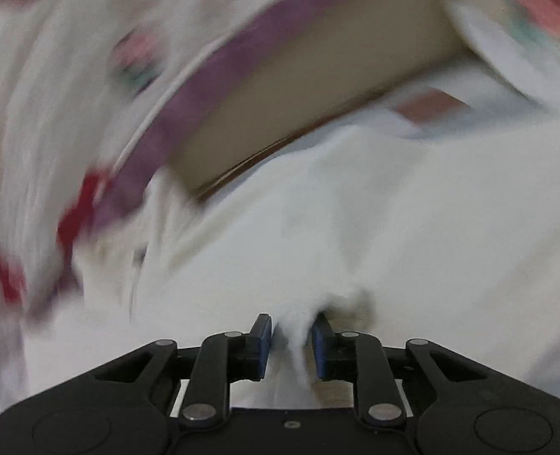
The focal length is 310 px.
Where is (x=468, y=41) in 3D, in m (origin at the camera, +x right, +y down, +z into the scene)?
(0.218, -0.227, 0.272)

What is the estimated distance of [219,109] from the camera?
0.339m

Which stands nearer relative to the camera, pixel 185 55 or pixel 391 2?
pixel 391 2

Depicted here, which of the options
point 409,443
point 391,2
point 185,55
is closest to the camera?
point 409,443

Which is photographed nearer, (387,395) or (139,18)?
(387,395)

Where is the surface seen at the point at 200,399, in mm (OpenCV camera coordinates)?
(-17, 36, 58)

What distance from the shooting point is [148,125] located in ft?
1.132

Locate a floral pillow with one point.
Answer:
[547, 10]

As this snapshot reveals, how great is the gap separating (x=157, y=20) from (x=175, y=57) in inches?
2.05

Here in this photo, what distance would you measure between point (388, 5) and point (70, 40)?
364mm

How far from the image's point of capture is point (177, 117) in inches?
13.46

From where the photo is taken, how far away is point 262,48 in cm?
29.4

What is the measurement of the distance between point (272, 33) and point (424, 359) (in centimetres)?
32.4

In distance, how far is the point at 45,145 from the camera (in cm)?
33.7

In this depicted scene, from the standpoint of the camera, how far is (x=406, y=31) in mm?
272

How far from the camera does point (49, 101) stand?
0.306m

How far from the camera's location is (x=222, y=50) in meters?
0.296

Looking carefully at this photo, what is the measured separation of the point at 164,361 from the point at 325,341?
51 millimetres
